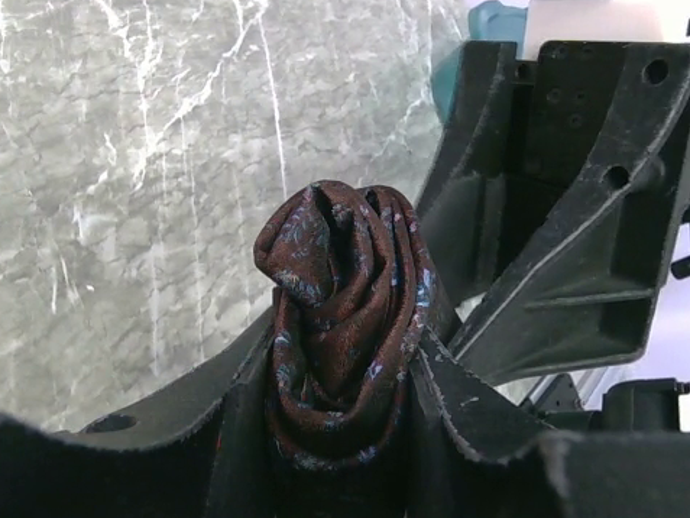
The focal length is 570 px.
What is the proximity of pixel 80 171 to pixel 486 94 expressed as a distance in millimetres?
234

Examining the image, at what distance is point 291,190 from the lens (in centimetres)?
42.8

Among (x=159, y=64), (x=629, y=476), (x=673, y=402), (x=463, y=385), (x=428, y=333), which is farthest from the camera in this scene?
(x=673, y=402)

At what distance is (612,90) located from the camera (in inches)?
7.19

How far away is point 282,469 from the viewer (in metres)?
0.107

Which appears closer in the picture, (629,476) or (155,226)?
(629,476)

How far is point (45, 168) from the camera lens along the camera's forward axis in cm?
31.1

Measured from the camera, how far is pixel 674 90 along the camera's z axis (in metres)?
0.156

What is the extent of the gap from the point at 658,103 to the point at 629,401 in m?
0.387

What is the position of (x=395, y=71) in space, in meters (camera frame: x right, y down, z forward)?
(0.051, -0.189, 0.566)

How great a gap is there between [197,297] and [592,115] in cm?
25.0

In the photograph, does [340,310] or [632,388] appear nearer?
[340,310]

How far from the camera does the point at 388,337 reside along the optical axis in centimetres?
10.8

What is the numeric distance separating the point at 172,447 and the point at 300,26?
0.475 meters

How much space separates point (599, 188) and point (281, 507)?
0.406ft

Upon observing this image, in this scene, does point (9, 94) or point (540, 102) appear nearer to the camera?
point (540, 102)

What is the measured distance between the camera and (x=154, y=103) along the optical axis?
1.203ft

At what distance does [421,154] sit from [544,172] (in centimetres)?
35.8

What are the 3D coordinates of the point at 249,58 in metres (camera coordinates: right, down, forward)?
(-0.073, -0.153, 0.434)

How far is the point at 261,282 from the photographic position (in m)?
0.388

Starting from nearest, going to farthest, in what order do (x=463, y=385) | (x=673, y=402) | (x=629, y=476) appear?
(x=629, y=476) < (x=463, y=385) < (x=673, y=402)

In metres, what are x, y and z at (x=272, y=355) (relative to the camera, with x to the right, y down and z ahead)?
(-0.015, 0.019, 0.116)

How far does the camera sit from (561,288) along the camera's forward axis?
17.3 cm
